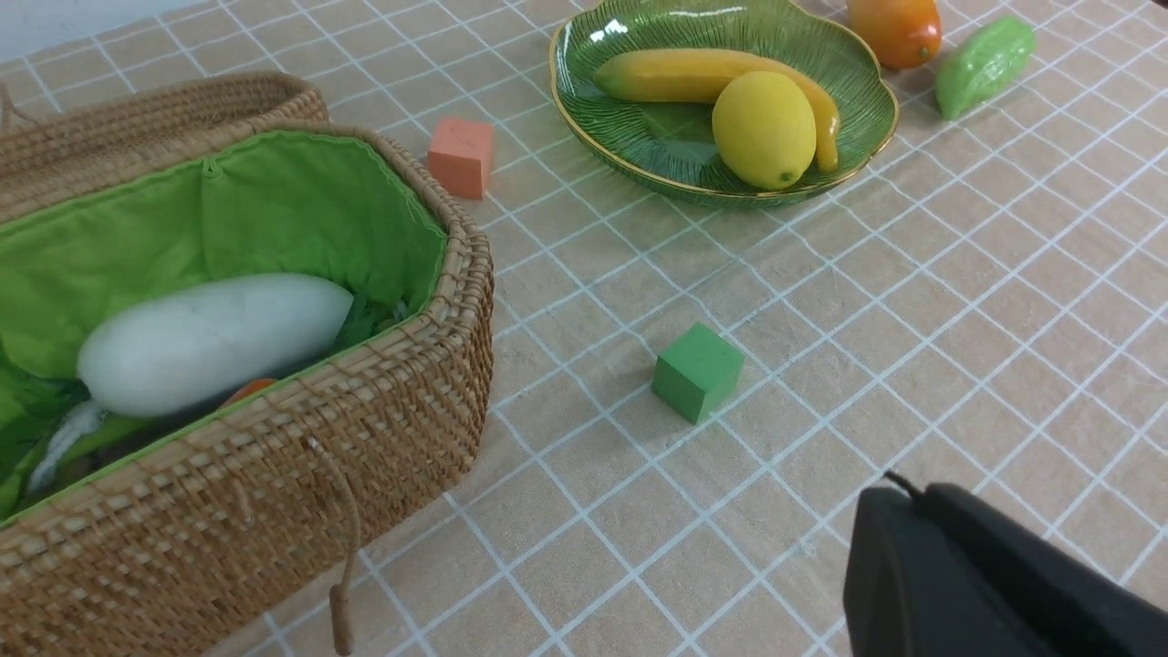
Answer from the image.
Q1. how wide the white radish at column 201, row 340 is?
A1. 5.4 centimetres

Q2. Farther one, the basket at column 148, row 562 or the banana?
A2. the banana

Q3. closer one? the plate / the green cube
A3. the green cube

